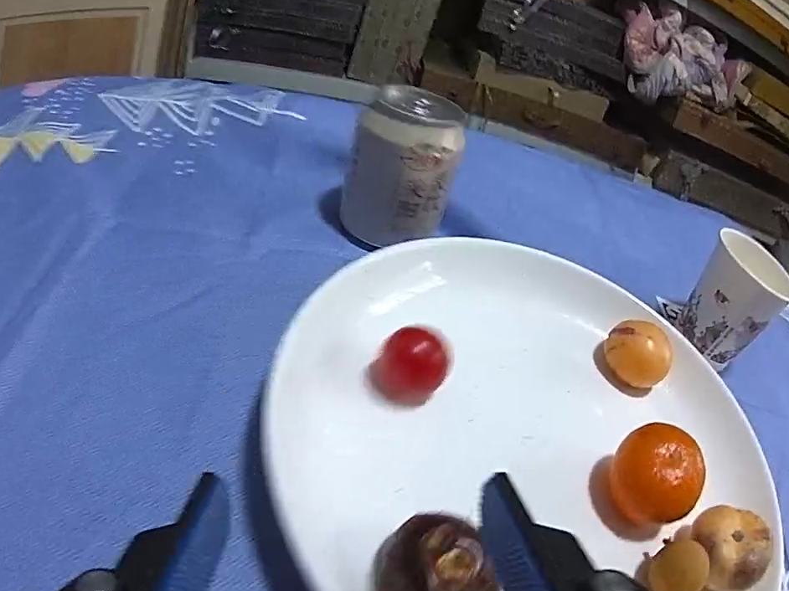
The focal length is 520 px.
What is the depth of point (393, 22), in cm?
102.7
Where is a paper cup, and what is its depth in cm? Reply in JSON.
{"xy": [740, 290], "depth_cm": 25.5}
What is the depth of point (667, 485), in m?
0.180
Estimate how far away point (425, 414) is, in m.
0.221
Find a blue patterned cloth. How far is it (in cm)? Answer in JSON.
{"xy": [9, 362], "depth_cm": 20.1}
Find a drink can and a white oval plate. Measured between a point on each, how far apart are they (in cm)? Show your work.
Drink can: pixel (409, 135), depth ≈ 25.7 cm
White oval plate: pixel (526, 403), depth ≈ 23.8 cm
Difference across the image ≈ 15.1 cm
Depth difference = 25.7 − 23.8 = 1.9 cm
Total distance = √(difference across the image² + depth difference²) = √(15.1² + 1.9²) = 15.2 cm
